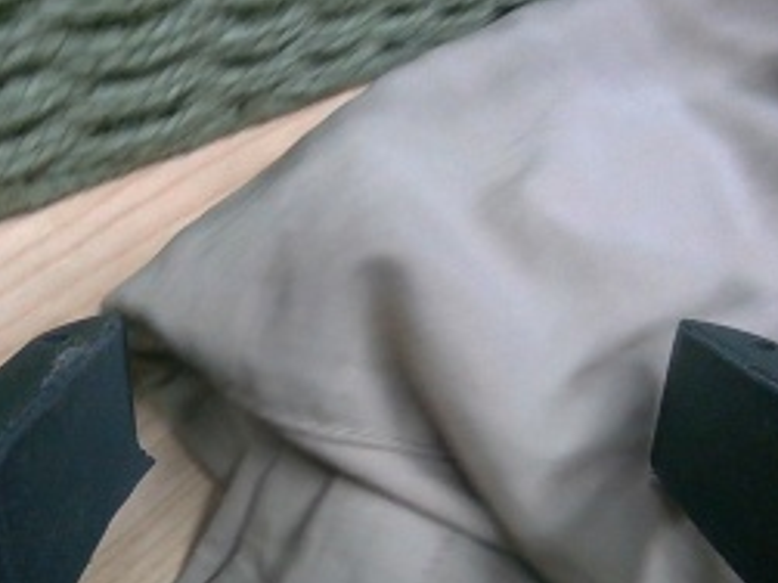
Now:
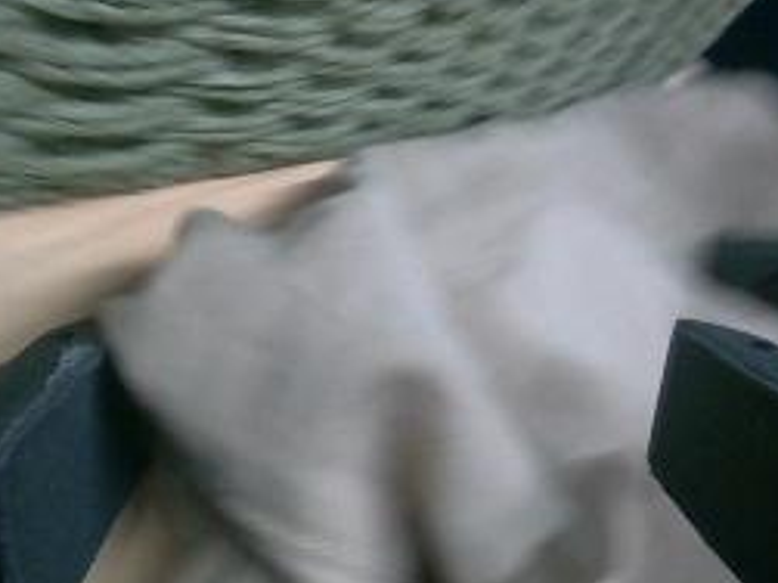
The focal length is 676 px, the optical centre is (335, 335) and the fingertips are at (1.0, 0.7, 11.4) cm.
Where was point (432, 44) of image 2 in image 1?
out of view
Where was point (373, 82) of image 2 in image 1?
[382, 2]
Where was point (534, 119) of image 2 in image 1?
out of view
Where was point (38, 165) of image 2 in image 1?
[94, 147]
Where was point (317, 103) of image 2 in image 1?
[332, 36]
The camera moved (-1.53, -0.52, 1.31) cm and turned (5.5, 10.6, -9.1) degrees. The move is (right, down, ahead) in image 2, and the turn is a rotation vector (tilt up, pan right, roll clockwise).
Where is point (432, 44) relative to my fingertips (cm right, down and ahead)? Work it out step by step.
In image 1: out of view, so can't triangulate
Estimated depth: about 14.6 cm
Right of the camera = (x - centre x) * depth / focal length = (432 - 335) * 14.6 / 676 = 2.1 cm
Down from the camera = (y - centre y) * depth / focal length = (44 - 335) * 14.6 / 676 = -6.3 cm
From the fingertips = (right, down, depth) - fingertips = (2.1, -6.3, 14.6) - (1.0, 0.7, 11.4) = (1.1, -7.0, 3.2) cm
Between the fingers? no
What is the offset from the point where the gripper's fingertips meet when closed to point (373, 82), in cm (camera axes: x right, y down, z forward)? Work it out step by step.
In image 1: (382, 2)
Lens distortion: small
With the camera's turn undone = (382, 2) rotated by (-5.5, -10.6, 9.1) degrees = (303, 81)
Parallax in x = 303 - 373 = -70 px
Pixels from centre = 303 - 335 = -32 px
Depth = (focal length * move right - pixels from centre * move ahead) / parallax = (676 * (-1.53) - (-32) * 1.31) / (-70) = (-1034.28 - (-41.92)) / (-70) = -992.36 / (-70) = 14.2 cm
Right of the camera = (x - centre x) * depth / focal length = (373 - 335) * 14.2 / 676 = 0.8 cm
Down from the camera = (y - centre y) * depth / focal length = (82 - 335) * 14.2 / 676 = -5.3 cm
From the fingertips = (right, down, depth) - fingertips = (0.8, -5.3, 14.2) - (1.0, 0.7, 11.4) = (-0.2, -6.0, 2.8) cm
Between the fingers? no
